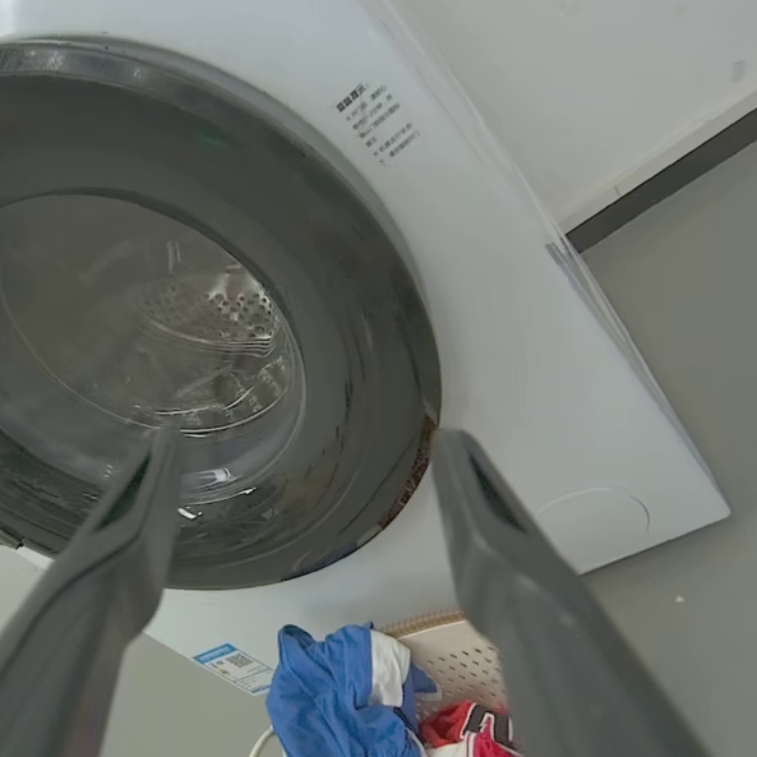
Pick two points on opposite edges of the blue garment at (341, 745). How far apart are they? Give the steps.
Real size ≈ 13.2 cm
Opposite edges: (279, 740), (422, 752)
Size in pixels = √((422 - 279)² + (752 - 740)²) = 144 px
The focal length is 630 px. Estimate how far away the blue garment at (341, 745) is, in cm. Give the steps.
Depth = focal length × real size / size in pixels = 630 × 13.2 / 144 = 57.8 cm
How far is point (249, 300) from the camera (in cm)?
50.6
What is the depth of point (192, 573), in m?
0.629
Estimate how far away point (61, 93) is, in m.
0.338
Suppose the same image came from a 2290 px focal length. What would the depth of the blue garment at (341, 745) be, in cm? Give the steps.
Depth = focal length × real size / size in pixels = 2290 × 13.2 / 144 = 209.9 cm
